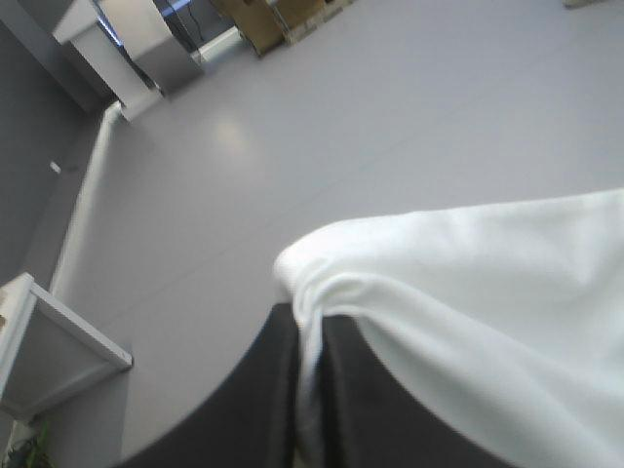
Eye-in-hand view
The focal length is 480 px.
1. Give me the depth of point (380, 413). Report lengths in m. Digits only.
0.07
2. Say the depth of point (192, 426). Report lengths in m. Digits only.
0.07
3. What is the distance between the camera and point (158, 56)? Report lengths in m. Digits only.
4.30
4. Could you figure out which of point (354, 452) and point (281, 327) is farther away?
point (281, 327)
5. I'm wondering how far point (192, 426) is from point (354, 452). Report lengths in m. Digits only.
0.02
6. Find the distance between point (118, 21) and the camera. Report lengths in m. Digits only.
4.14
7. Range to point (151, 39)? Report lengths in m. Digits only.
4.20
8. If you measured straight from point (281, 327) to point (151, 39) with a ruler, what would you get? Report lengths in m. Digits only.
4.56
